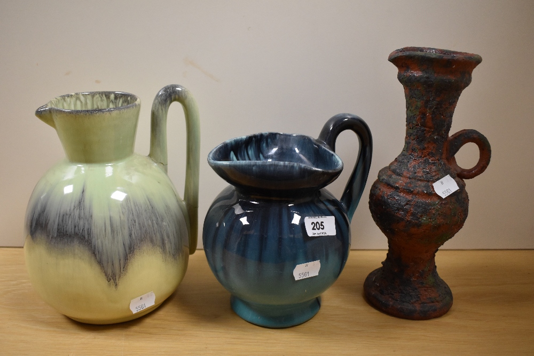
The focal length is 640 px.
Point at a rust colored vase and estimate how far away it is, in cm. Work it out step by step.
Position in the image: (415, 186)
Opposite edges: (406, 318), (440, 51)
Apparent size = √((440 − 406)² + (318 − 51)²) = 269 px
True size ≈ 29.2 cm
Distance from the camera = focal length × true size / apparent size = 640 × 29.2 / 269 = 69.5 cm
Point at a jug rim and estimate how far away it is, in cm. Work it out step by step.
Position in the image: (276, 168)
Opposite edges: (207, 159), (342, 166)
Apparent size = √((342 − 207)² + (166 − 159)²) = 135 px
True size ≈ 13.5 cm
Distance from the camera = focal length × true size / apparent size = 640 × 13.5 / 135 = 64.0 cm
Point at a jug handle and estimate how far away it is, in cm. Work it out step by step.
Position in the image: (191, 147)
Opposite edges: (167, 86), (193, 252)
Apparent size = √((193 − 167)² + (252 − 86)²) = 168 px
True size ≈ 19.2 cm
Distance from the camera = focal length × true size / apparent size = 640 × 19.2 / 168 = 73.1 cm
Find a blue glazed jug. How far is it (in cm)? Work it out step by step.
Position in the image: (283, 221)
Opposite edges: (252, 322), (336, 115)
Apparent size = √((336 − 252)² + (322 − 115)²) = 223 px
True size ≈ 22.9 cm
Distance from the camera = focal length × true size / apparent size = 640 × 22.9 / 223 = 65.7 cm
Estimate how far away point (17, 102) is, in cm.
82.4
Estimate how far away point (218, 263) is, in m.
0.672
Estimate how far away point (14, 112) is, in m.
0.828
